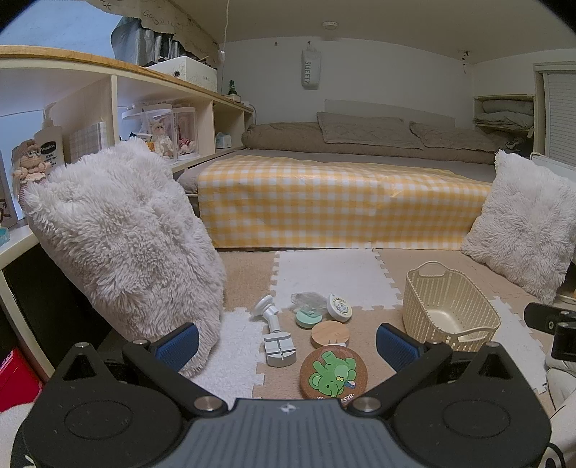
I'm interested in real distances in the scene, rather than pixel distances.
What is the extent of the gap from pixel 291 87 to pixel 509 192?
1789 millimetres

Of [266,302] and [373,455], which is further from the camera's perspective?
[266,302]

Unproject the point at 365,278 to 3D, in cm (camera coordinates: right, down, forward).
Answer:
(19.0, 4.1, 63.5)

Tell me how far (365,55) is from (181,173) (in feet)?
6.064

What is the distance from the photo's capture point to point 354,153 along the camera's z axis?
1.653 metres

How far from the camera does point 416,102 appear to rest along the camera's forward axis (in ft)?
5.761

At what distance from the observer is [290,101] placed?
72.09 inches

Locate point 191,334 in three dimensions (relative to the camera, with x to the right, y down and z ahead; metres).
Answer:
(-0.048, 0.036, 0.124)

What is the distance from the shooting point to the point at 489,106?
4.928ft

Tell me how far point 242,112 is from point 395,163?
3.511 ft

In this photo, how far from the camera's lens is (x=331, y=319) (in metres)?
0.508

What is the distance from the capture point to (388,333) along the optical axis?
0.121 meters

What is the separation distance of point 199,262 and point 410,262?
56.0 cm

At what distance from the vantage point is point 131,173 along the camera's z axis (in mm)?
339

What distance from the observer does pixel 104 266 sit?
259 millimetres

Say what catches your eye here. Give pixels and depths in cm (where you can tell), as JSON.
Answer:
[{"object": "pillow", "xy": [125, 234], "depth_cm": 29.2}, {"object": "floor mat", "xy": [325, 275], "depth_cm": 65.5}, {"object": "long wooden shelf", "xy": [118, 104]}, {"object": "lotion bottle", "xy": [48, 144]}, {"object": "disc", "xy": [330, 334], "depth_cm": 44.7}, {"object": "round coaster", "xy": [333, 371], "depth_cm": 36.0}]

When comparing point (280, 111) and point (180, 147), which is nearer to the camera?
point (180, 147)

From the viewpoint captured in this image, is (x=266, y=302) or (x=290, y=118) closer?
(x=266, y=302)
